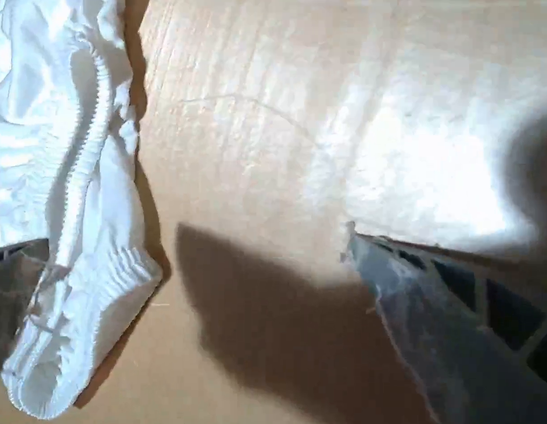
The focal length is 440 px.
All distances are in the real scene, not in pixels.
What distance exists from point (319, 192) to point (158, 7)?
10.6 centimetres

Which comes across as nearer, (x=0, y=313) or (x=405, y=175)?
(x=0, y=313)

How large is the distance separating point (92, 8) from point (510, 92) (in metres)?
0.15

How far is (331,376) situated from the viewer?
0.447 feet

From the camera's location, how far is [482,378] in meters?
0.07

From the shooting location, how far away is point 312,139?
0.14 metres

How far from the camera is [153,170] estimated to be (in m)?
0.17

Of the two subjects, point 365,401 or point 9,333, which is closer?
point 9,333

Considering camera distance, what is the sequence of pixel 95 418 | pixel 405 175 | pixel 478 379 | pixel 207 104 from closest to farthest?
pixel 478 379 → pixel 405 175 → pixel 207 104 → pixel 95 418

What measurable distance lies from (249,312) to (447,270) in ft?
0.24

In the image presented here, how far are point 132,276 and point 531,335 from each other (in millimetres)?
126

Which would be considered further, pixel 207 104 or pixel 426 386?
pixel 207 104

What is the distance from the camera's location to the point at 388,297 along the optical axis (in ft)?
0.34

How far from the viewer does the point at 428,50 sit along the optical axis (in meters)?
0.12

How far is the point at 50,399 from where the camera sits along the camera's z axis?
7.41 inches

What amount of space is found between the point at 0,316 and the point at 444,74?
0.397 feet

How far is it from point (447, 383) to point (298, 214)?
6.7 cm

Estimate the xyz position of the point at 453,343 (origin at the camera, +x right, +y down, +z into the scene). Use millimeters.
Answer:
(32, 23, 82)

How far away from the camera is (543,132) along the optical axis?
104mm

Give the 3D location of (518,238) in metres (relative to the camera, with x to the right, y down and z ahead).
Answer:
(0.059, 0.007, 0.109)

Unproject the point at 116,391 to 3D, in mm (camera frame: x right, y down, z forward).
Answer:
(-66, 78, 188)

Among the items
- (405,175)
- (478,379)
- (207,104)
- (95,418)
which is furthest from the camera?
(95,418)

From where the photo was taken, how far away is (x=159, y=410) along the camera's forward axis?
17.4cm
